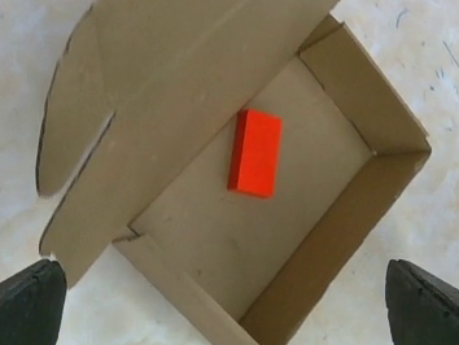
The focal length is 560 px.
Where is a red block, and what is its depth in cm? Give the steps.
Pixel: (253, 166)
Endpoints: (250, 193), (260, 112)
Size in pixels = √((260 - 250)² + (193 - 112)²) = 82 px
True size ≈ 5.0 cm
Depth = focal length × true size / size in pixels = 560 × 5.0 / 82 = 34.1 cm
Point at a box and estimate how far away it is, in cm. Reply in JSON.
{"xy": [211, 39], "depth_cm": 20.6}
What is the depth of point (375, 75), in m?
0.339
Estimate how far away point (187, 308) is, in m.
0.302
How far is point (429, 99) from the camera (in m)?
0.425
